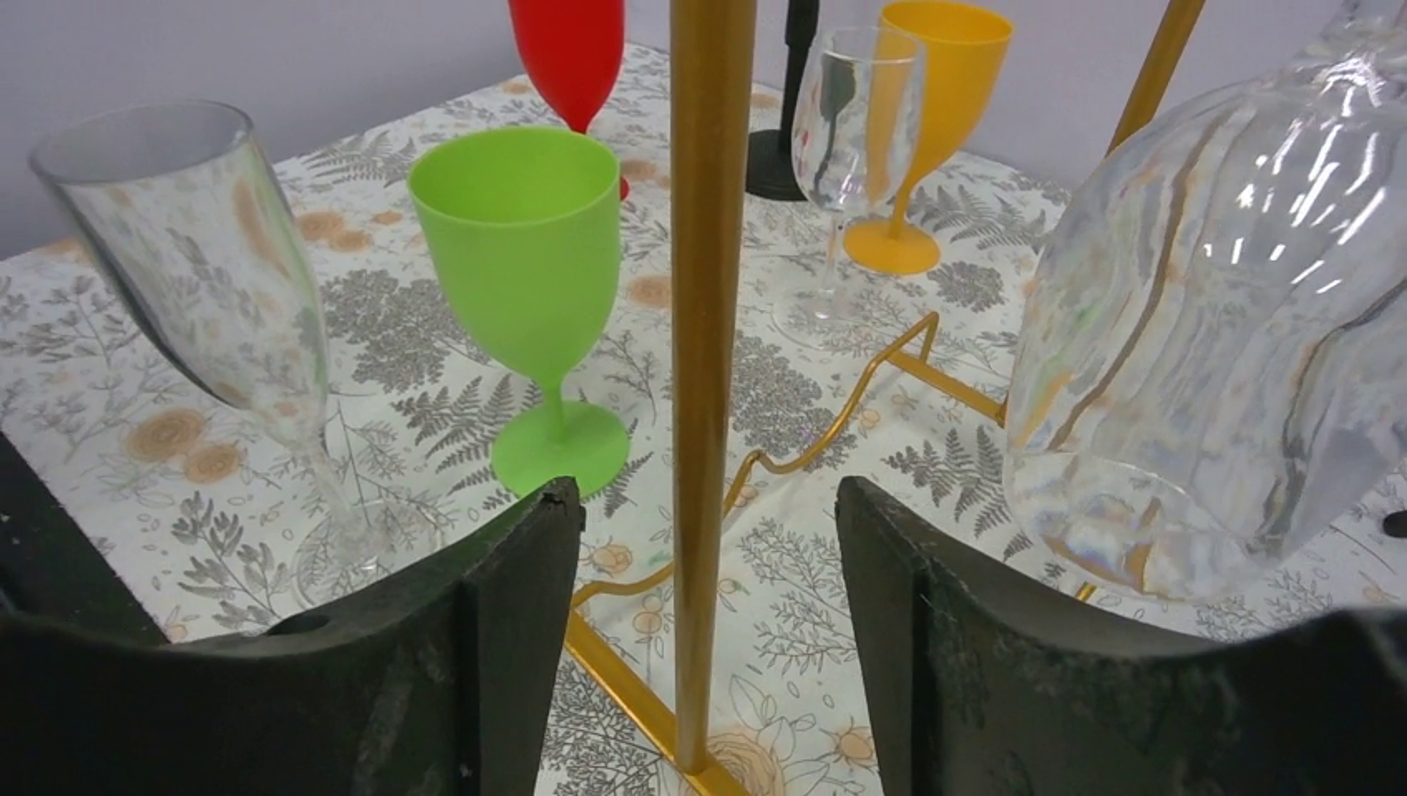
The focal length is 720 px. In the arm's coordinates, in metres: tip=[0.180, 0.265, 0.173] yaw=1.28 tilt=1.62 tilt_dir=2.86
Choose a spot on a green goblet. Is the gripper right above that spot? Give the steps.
Green goblet: pixel (515, 186)
Going straight down, the gripper lands at: (706, 494)
Offset right in the image ≈ -0.085 m
Offset up in the image ≈ 0.205 m
Image right, in the arm's axes = (cos(yaw), sin(yaw)) = (cos(1.28), sin(1.28)) = (0.287, 0.958)
Image up, in the arm's axes = (-sin(yaw), cos(yaw)) = (-0.958, 0.287)
Move = offset right · image right + offset up · image up = -0.085 · (0.287, 0.958) + 0.205 · (-0.958, 0.287) = (-0.221, -0.023) m
Goal = tip + move = (0.180, 0.265) + (-0.221, -0.023) = (-0.041, 0.242) m
Distance to move = √((-0.221)² + (-0.023)²) = 0.222 m
Lined up (within 0.02 m)? 0.222 ≥ 0.02, so no
